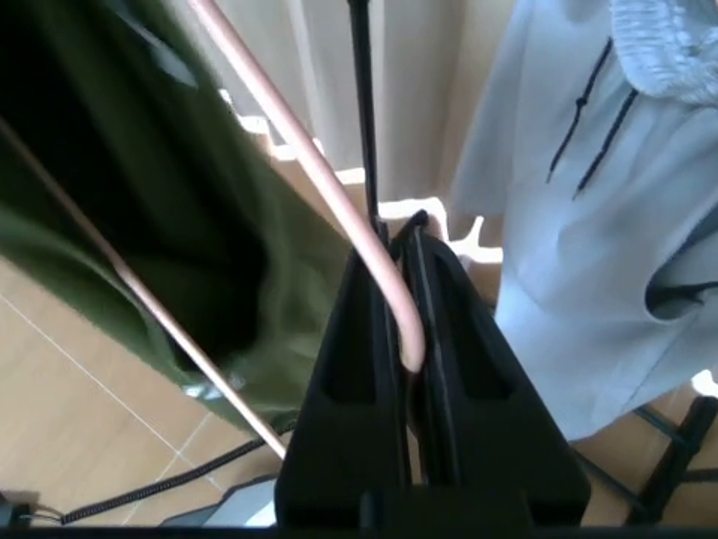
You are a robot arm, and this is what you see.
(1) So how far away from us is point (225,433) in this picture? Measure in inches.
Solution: It's roughly 42.9in from the lens.
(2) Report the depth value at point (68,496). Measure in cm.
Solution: Close to 107.3cm.
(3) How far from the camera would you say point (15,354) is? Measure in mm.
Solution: Around 1211mm.
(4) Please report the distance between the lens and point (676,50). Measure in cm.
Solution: Approximately 28.8cm.
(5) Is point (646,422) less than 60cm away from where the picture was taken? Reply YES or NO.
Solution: NO
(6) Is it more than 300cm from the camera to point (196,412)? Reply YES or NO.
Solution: NO
